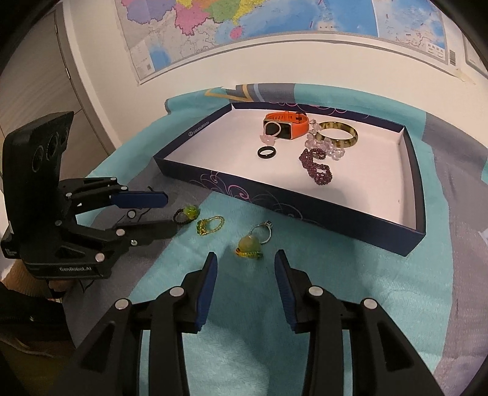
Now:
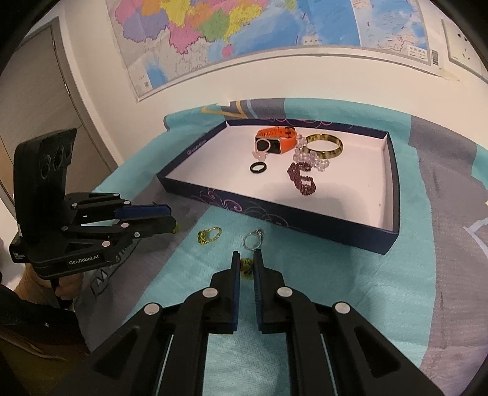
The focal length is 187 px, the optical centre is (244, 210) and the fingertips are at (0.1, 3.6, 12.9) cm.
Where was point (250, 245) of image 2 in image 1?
[257, 238]
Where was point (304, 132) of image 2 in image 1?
[317, 118]
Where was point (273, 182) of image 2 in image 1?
[284, 169]
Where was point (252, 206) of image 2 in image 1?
[262, 193]
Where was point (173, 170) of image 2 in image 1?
[172, 152]
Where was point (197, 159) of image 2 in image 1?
[199, 141]
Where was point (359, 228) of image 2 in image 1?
[382, 224]
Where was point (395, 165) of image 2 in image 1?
[415, 161]
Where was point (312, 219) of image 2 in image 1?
[330, 211]
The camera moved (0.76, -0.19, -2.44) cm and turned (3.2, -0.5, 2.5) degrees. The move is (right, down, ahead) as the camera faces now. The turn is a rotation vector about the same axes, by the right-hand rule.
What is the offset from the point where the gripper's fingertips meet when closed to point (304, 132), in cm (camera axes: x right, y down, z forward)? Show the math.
Same point in image 1: (317, 118)
Lens distortion: too large to triangulate
Depth ≈ 26.9 cm
Right of the camera ≈ 9.5 cm
Down from the camera ≈ -12.5 cm
Offset = (right, down, depth) − fingertips = (9.5, -12.5, 26.9) − (0.1, 3.6, 12.9) = (9.4, -16.1, 14.0) cm
Between the fingers? no
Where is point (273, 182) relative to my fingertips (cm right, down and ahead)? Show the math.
Same point in image 1: (284, 169)
Lens distortion: small
Without the rotation = (284, 169) rotated by (-3.2, 0.5, -2.5) degrees = (284, 178)
Disparity in x = 284 − 273 = 11 px
Pixels from centre = 284 − 244 = 40 px
Depth = (focal length × move right − pixels from centre × move ahead) ÷ disparity = (187 × 0.76 − 40 × (-2.44)) ÷ 11 = (142.12 − (-97.6)) ÷ 11 = 239.72 ÷ 11 = 21.8 cm
Right of the camera = (x − centre x) × depth ÷ focal length = (273 − 244) × 21.8 ÷ 187 = 3.4 cm
Down from the camera = (y − centre y) × depth ÷ focal length = (182 − 210) × 21.8 ÷ 187 = -3.3 cm
Offset = (right, down, depth) − fingertips = (3.4, -3.3, 21.8) − (0.1, 3.6, 12.9) = (3.3, -6.9, 8.9) cm
Between the fingers? no
